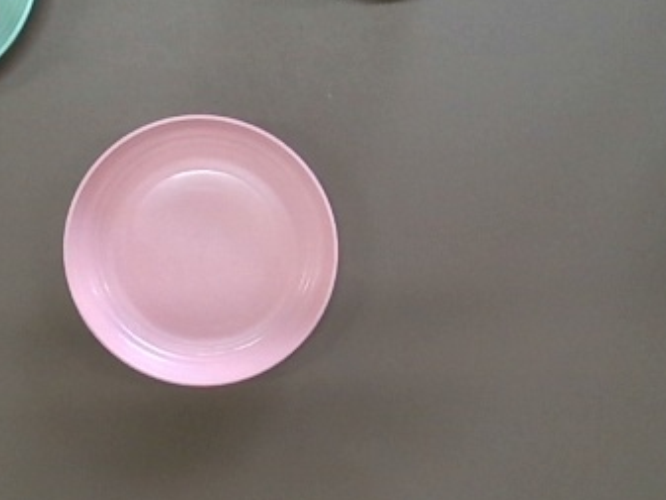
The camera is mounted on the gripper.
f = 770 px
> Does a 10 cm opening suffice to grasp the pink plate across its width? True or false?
False
